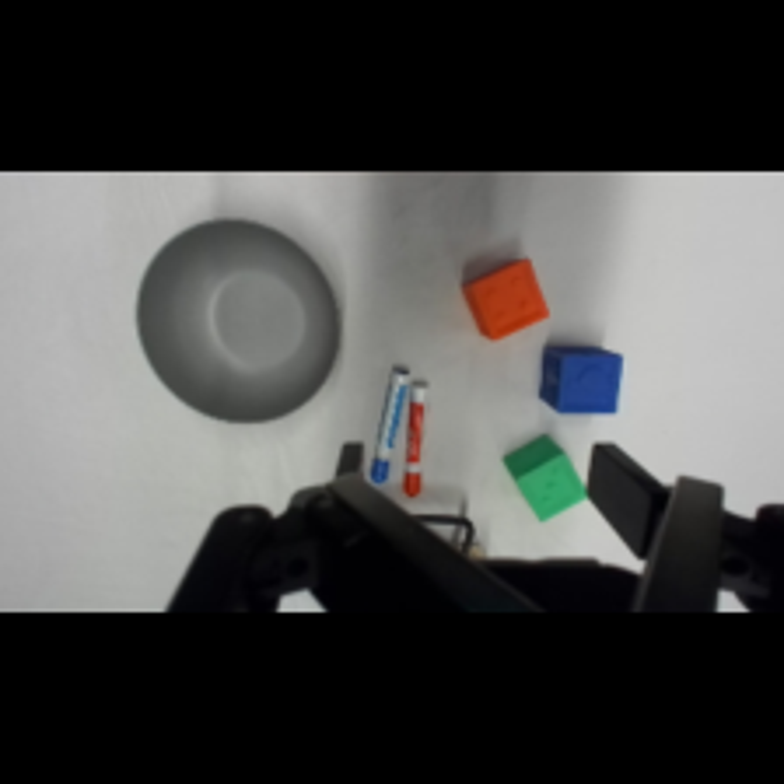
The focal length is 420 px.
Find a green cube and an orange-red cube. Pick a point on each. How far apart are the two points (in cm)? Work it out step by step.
Green cube: at (544, 477), depth ≈ 40.7 cm
Orange-red cube: at (505, 299), depth ≈ 37.1 cm
Difference across the image ≈ 17.0 cm
Depth difference = 40.7 − 37.1 = 3.6 cm
Distance = √(difference across the image² + depth difference²) = √(17.0² + 3.6²) = 17.4 cm
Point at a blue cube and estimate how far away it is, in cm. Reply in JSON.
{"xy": [579, 376], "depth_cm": 38.1}
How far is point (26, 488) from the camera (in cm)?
46.8
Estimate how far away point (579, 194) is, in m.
0.394
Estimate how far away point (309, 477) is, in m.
0.464
